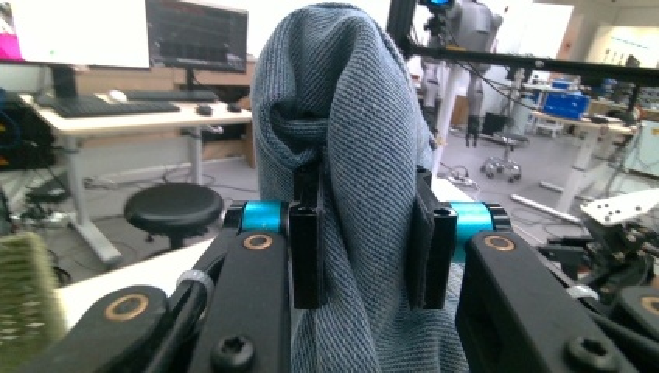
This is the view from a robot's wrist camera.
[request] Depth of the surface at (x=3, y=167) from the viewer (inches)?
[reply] 83.0 in
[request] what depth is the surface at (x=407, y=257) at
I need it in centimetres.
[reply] 9.1 cm
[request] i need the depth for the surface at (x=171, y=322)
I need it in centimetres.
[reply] 5.9 cm
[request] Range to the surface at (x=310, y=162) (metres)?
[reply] 0.100 m
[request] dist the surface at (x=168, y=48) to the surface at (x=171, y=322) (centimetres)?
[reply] 186.8 cm
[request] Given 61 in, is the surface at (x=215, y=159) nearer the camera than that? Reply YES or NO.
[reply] NO
